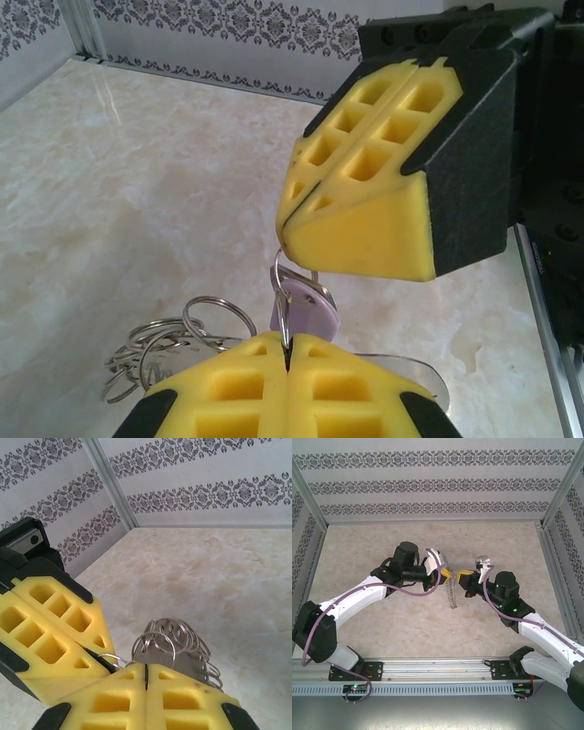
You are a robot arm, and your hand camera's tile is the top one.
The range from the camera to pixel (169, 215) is 16.0 inches.
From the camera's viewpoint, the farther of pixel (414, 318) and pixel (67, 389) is pixel (414, 318).
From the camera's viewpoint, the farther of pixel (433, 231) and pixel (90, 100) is pixel (90, 100).
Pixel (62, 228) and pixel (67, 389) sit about 6.9 inches from each other.
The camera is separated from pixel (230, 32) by 23.9 inches.
